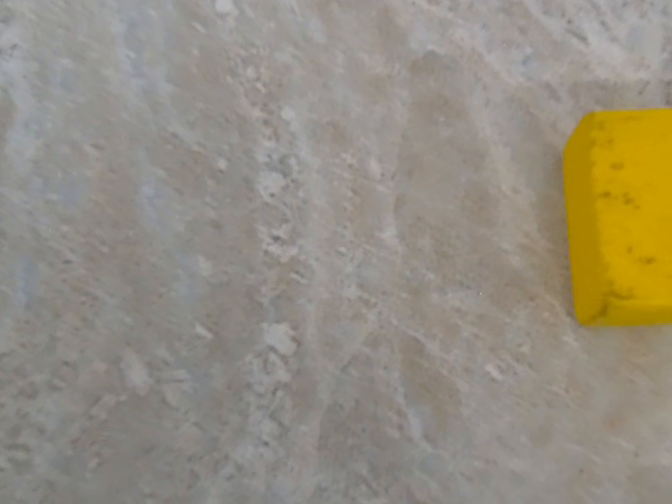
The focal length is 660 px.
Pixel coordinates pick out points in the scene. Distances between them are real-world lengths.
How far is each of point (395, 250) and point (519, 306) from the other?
23 mm

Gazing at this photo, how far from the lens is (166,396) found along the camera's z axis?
4.29 inches

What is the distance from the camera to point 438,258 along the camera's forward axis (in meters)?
0.110

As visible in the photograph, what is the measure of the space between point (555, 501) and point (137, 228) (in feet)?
0.264

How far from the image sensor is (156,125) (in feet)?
0.395

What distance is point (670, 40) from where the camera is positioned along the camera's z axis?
0.382 feet

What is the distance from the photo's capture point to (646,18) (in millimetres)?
118

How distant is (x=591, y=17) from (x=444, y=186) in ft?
0.135

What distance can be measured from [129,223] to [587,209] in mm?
76

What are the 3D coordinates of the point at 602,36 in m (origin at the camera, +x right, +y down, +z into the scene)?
(0.049, -0.036, 0.118)

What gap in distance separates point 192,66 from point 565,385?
0.083 metres

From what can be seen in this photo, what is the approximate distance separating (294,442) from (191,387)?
19 mm

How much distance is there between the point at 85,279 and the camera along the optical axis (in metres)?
0.115

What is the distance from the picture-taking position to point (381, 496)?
10.2 cm

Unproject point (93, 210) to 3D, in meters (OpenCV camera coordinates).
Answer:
(-0.041, -0.006, 0.118)

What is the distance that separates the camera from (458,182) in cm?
11.3

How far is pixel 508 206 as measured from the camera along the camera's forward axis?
0.112 meters

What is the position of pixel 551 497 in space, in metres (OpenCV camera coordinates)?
(0.034, 0.036, 0.100)
